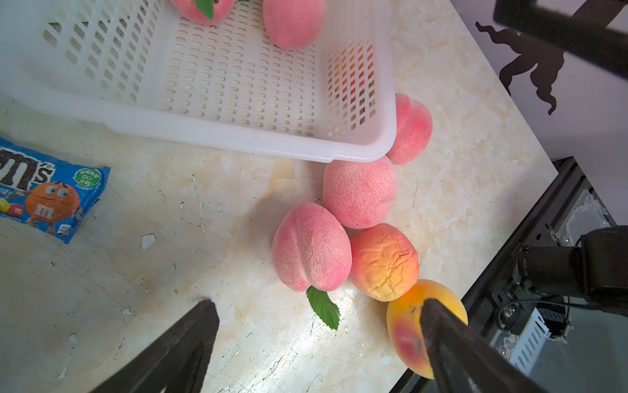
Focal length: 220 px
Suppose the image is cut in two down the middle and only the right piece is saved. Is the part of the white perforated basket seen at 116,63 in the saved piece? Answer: no
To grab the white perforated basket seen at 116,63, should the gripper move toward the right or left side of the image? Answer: left
